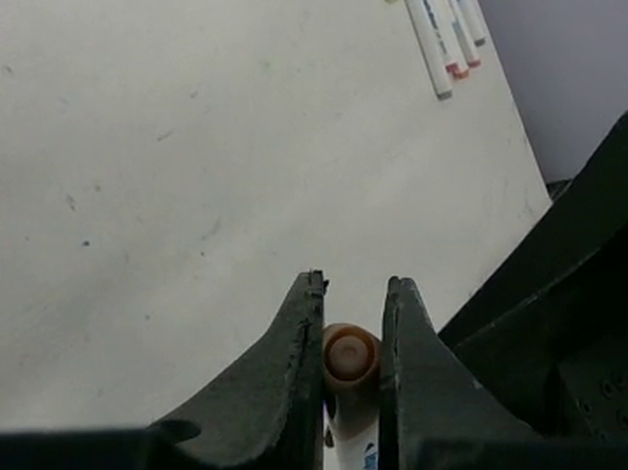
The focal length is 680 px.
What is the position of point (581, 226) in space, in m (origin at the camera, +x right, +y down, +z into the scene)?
(0.065, -0.002, 0.160)

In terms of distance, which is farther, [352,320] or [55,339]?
[352,320]

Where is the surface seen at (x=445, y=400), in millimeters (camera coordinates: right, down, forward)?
(16, 20, 81)

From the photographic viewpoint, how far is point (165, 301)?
14.51 inches

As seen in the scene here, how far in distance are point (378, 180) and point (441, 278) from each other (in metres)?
0.11

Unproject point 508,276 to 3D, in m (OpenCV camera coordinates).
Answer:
(0.051, 0.011, 0.175)

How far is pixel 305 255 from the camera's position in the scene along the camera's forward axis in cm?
44.3

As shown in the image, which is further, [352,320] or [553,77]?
[553,77]

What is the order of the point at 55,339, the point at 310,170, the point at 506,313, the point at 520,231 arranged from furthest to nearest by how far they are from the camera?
the point at 520,231 → the point at 310,170 → the point at 55,339 → the point at 506,313

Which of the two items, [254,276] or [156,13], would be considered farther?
[254,276]

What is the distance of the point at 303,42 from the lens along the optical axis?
0.46 m

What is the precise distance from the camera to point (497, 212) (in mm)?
626

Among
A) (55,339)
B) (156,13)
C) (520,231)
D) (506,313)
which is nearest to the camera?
(506,313)

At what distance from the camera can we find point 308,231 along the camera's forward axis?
0.45 m

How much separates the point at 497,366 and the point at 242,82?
0.28 metres

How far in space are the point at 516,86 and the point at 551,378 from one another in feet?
1.93

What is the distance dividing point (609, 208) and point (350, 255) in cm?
32.4

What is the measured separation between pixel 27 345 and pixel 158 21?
177 millimetres

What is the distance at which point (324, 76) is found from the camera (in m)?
0.47

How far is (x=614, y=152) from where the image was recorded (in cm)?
15.3

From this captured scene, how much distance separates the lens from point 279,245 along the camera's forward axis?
0.43m

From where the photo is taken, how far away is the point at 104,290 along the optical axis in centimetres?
34.4

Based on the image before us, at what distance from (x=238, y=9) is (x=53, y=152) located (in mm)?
151
